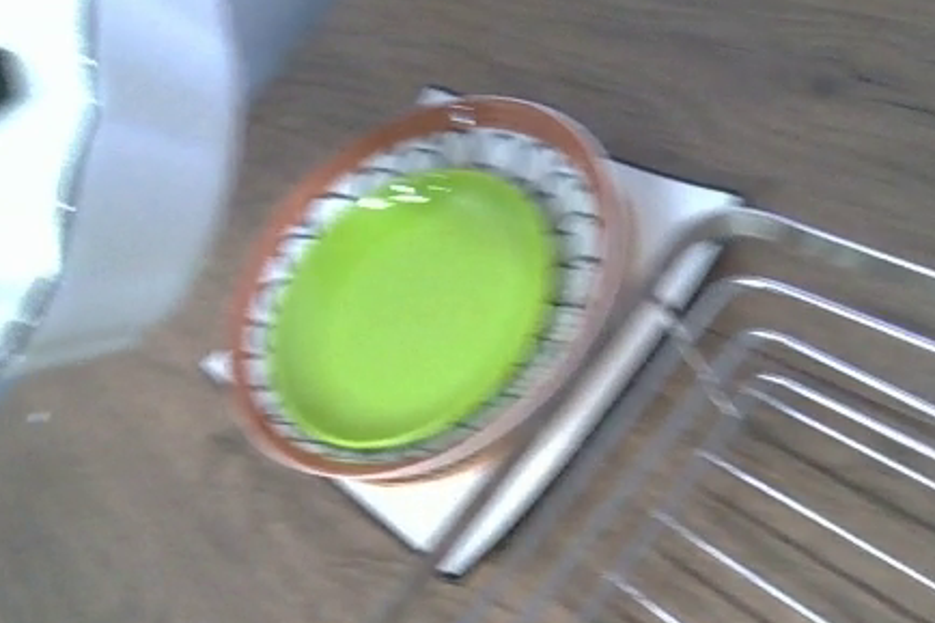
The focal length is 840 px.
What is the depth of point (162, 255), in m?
0.210
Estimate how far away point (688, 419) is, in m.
0.364
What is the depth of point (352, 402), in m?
0.399
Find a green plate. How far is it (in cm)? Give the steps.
Position in the image: (410, 311)
Opposite edges: (305, 430), (518, 190)
Size in pixels = √((518 − 305)² + (430 − 190)²) = 321 px
True size ≈ 15.0 cm
Depth = focal length × true size / size in pixels = 840 × 15.0 / 321 = 39.3 cm
